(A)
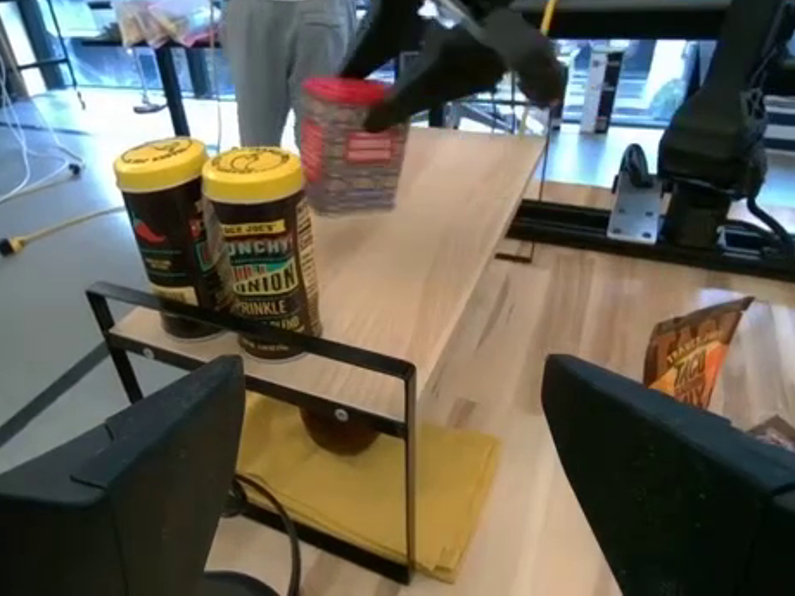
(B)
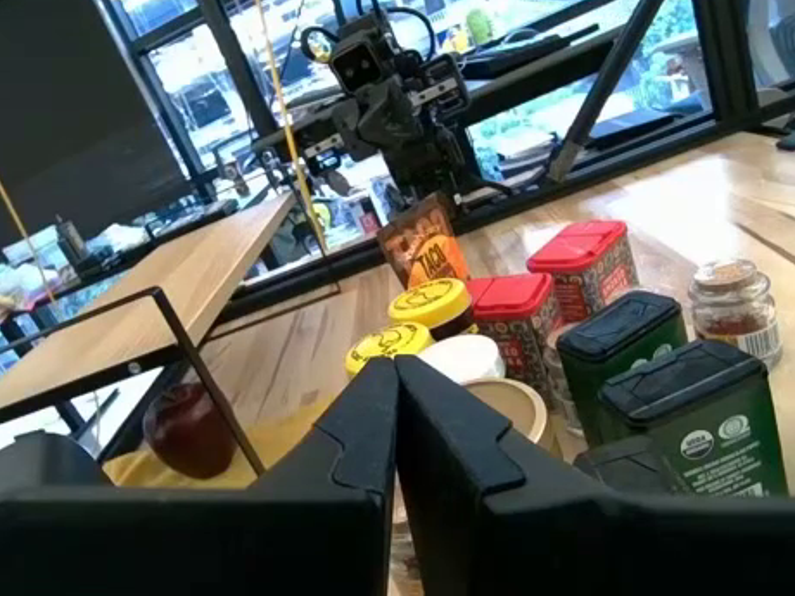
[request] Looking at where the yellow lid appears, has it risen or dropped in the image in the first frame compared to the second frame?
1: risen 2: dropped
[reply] 1
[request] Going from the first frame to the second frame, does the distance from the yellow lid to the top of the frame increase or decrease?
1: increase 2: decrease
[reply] 1
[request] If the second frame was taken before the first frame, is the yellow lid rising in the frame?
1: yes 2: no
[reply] 1
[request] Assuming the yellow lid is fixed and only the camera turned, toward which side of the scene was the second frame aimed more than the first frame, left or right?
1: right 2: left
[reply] 2
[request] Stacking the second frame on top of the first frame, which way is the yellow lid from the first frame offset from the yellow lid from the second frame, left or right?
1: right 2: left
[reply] 2
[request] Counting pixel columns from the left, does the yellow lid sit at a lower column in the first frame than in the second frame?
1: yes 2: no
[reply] 1
